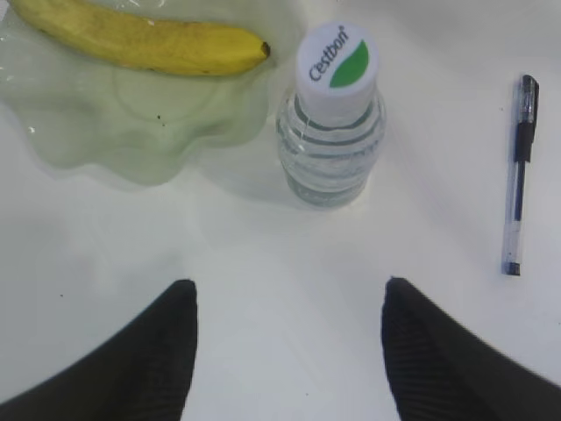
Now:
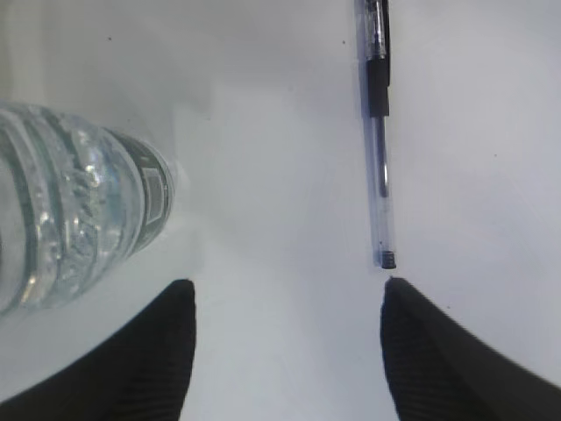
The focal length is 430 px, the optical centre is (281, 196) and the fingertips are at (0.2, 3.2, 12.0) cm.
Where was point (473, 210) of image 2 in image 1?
out of view
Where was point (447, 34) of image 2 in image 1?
out of view
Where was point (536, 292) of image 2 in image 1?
out of view
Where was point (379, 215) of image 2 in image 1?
[512, 234]
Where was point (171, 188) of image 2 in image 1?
[362, 184]
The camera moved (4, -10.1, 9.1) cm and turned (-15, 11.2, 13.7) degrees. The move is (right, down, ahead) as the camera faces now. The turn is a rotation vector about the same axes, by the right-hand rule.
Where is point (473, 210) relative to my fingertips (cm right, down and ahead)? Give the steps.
Match in image 1: out of view, so can't triangulate
Depth by eye ≈ 24.8 cm
Right of the camera = (x - centre x) * depth / focal length = (473 - 281) * 24.8 / 430 = 11.1 cm
Down from the camera = (y - centre y) * depth / focal length = (210 - 196) * 24.8 / 430 = 0.8 cm
From the fingertips = (right, down, depth) - fingertips = (11.1, 0.8, 24.8) - (0.2, 3.2, 12.0) = (10.9, -2.4, 12.8) cm
If I closed now, would that point be between the fingertips? no
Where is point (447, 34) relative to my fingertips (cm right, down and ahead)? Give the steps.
Match in image 1: out of view, so can't triangulate
Depth by eye ≈ 24.2 cm
Right of the camera = (x - centre x) * depth / focal length = (447 - 281) * 24.2 / 430 = 9.3 cm
Down from the camera = (y - centre y) * depth / focal length = (34 - 196) * 24.2 / 430 = -9.1 cm
From the fingertips = (right, down, depth) - fingertips = (9.3, -9.1, 24.2) - (0.2, 3.2, 12.0) = (9.1, -12.3, 12.2) cm
If I closed now, would that point be between the fingertips? no
